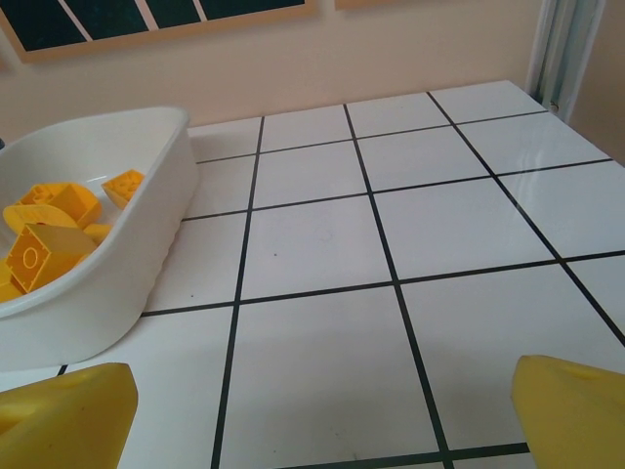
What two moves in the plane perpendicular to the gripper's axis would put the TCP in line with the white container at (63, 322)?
12.8 centimeters to the left, 5.2 centimeters down
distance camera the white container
~19.4 centimeters
